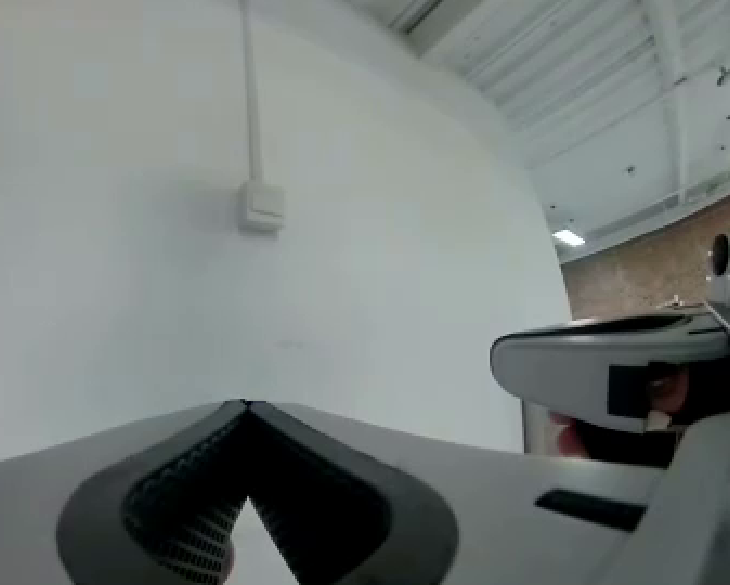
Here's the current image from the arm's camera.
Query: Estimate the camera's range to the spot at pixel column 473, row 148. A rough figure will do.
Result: 142 cm.
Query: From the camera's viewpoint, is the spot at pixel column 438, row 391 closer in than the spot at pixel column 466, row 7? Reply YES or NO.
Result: YES.
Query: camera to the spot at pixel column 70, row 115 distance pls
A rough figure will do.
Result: 34 cm.
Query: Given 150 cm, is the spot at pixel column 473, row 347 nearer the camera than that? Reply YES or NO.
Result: YES.
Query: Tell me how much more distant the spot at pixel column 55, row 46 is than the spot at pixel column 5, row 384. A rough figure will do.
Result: 7 cm.
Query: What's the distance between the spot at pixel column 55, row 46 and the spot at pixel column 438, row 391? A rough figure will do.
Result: 115 cm.
